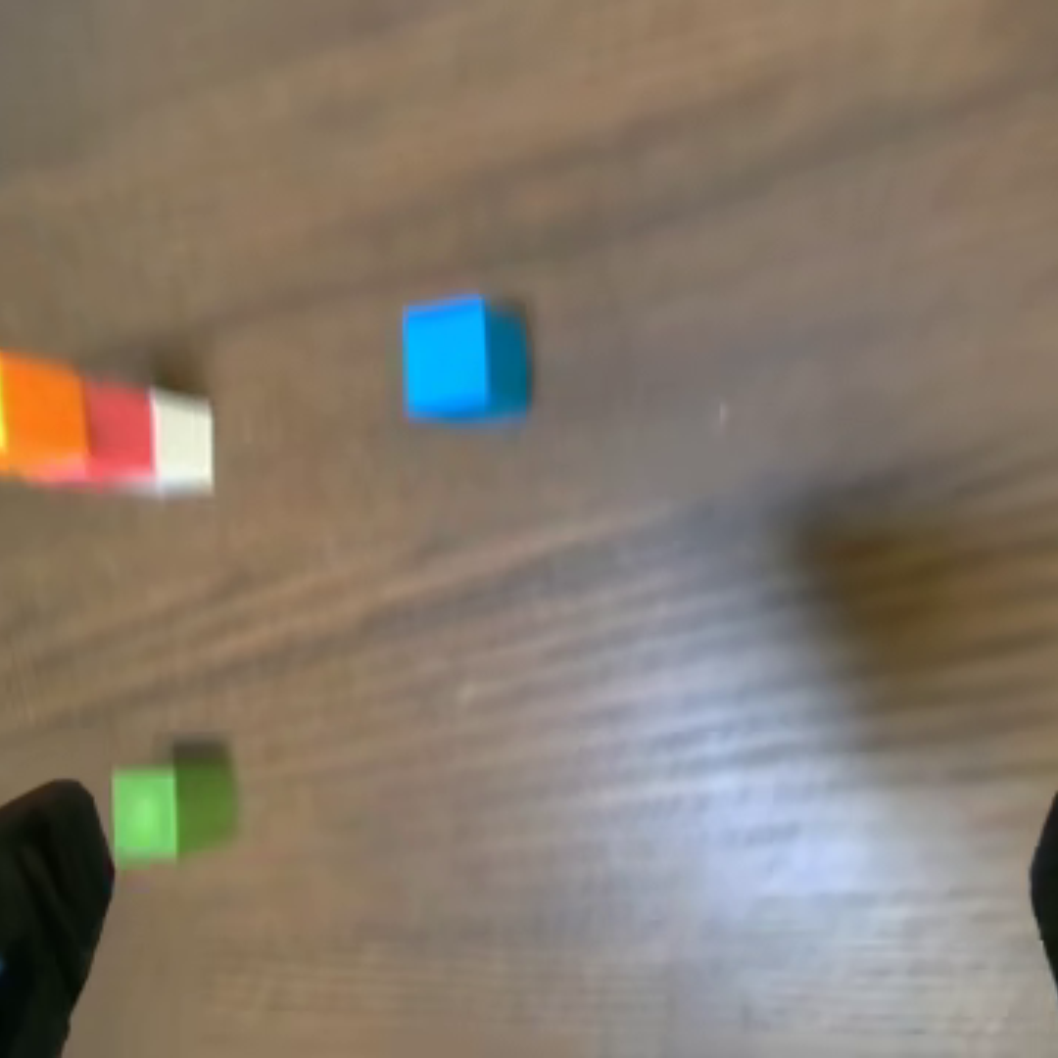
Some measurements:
If the robot was trying to centre the green cube located at column 171, row 812, did its aim overshoot to the left? no
To move the view from the orange cube located at column 7, row 398 over to the blue cube located at column 465, row 336, should the frame pan right or left? right
Which is nearer to bumping into the bottom border of the picture: the blue cube located at column 465, row 336 or the green cube located at column 171, row 812? the green cube
Which side of the frame, right or left, holds the green cube located at column 171, row 812? left
Could the gripper sweep through the whole left half of the photo and hit the orange cube located at column 7, row 398? yes
